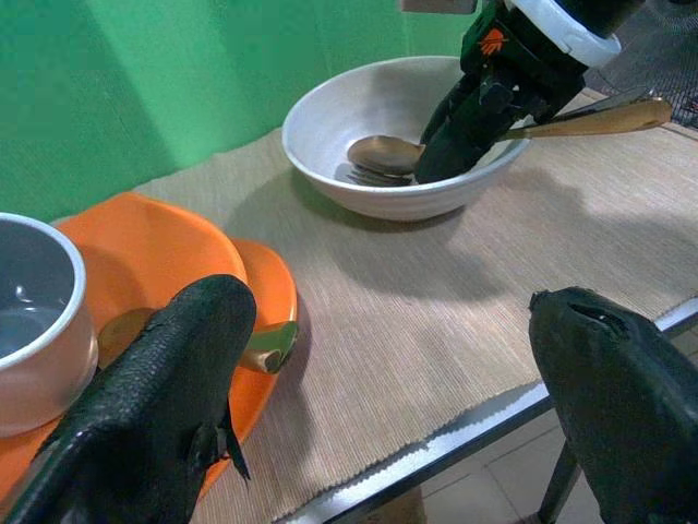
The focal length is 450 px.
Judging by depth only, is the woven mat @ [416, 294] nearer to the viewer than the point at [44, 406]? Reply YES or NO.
NO
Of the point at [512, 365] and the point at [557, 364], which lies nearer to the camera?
The point at [557, 364]
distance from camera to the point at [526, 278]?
Approx. 23.7 cm
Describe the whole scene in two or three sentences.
A table with a beige, ribbed covering stands in front of a green backdrop. A white bowl with cutlery in it sits near the back, with a black gripper reaching into it, while orange dishes and a light-coloured cup are at the left. Two dark gripper fingers show in the foreground, and a tiled floor is visible below the table's edge.
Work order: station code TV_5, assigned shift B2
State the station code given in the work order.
The station code is TV_5.
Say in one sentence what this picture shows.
A black robot gripper reaches into a white bowl holding cutlery, on a beige-covered table with orange dishes and a cup at the left.
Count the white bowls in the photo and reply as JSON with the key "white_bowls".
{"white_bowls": 1}
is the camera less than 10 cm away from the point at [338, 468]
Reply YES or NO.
NO
